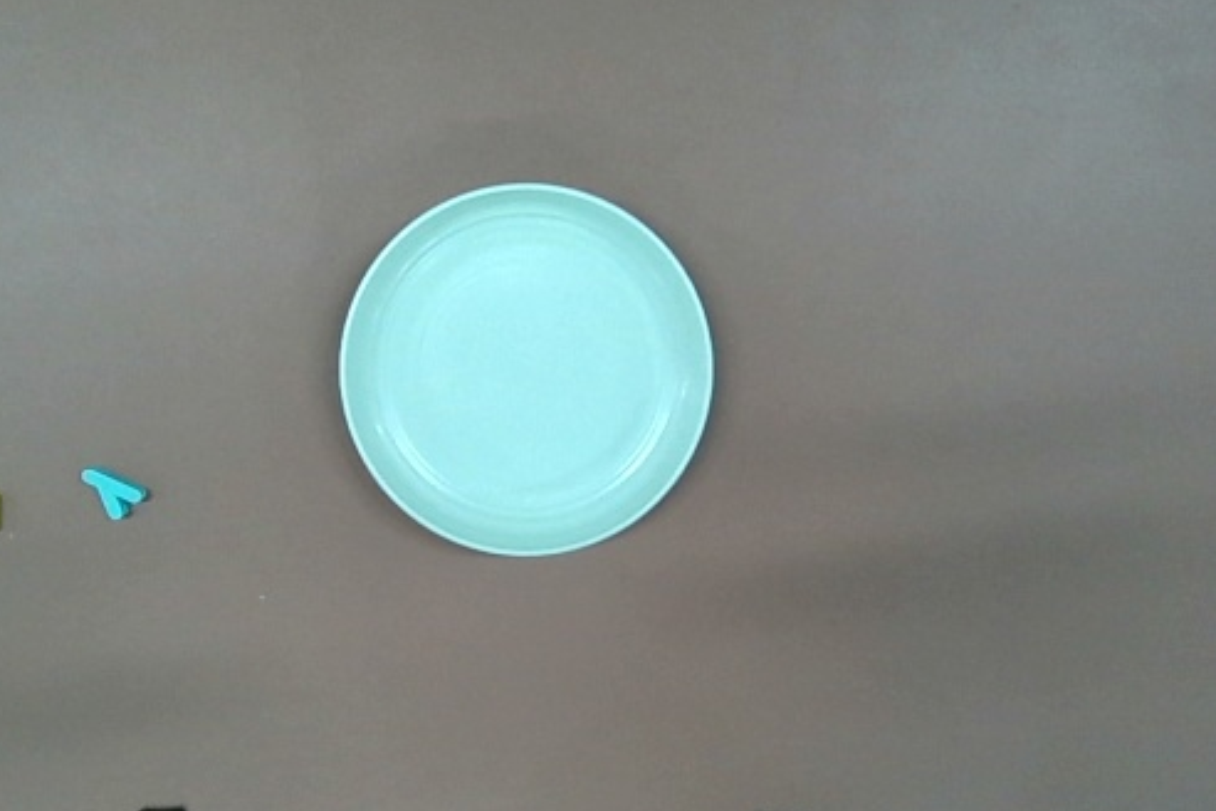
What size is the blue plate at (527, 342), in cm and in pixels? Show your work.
Actual size ≈ 19.8 cm
Edges: (527, 184), (527, 555)
Size in the image = 555 - 184 = 371 px
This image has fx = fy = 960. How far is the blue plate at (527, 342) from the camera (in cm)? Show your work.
Distance from the camera = focal length · actual size / size in the image = 960 · 19.8 / 371 = 51.2 cm
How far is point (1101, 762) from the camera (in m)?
0.589
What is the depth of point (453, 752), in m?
0.583
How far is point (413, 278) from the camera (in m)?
0.510
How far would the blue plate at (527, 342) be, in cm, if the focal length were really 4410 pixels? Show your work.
Distance from the camera = focal length · actual size / size in the image = 4410 · 19.8 / 371 = 235.4 cm
